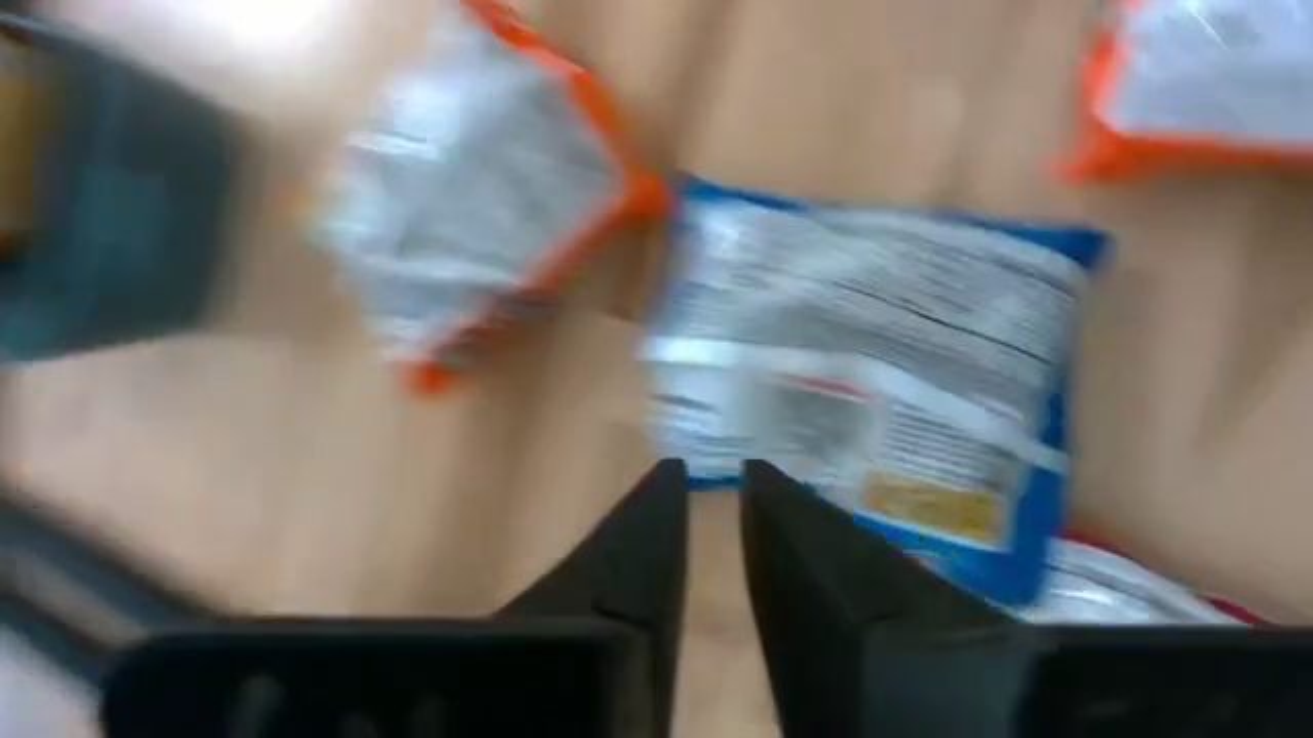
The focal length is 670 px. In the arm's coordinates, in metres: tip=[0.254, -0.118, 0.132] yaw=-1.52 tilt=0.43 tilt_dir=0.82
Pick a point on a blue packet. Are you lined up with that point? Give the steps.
Blue packet: at (883, 413)
Going straight down, the gripper lands at: (795, 422)
Gap right in the image ≈ 0.026 m
Gap up in the image ≈ 0.004 m
Image right, in the arm's axes = (cos(yaw), sin(yaw)) = (cos(-1.52), sin(-1.52)) = (0.051, -0.999)
Image up, in the arm's axes = (-sin(yaw), cos(yaw)) = (0.999, 0.051)
Move = gap right × image right + gap up × image up = 0.026 × (0.051, -0.999) + 0.004 × (0.999, 0.051) = (0.005, -0.026) m
New position = tip + move = (0.254, -0.118) + (0.005, -0.026) = (0.259, -0.144) m
Length of the move = √(0.005² + (-0.026)²) = 0.026 m
Lined up (within 0.02 m)? 0.026 ≥ 0.02, so no
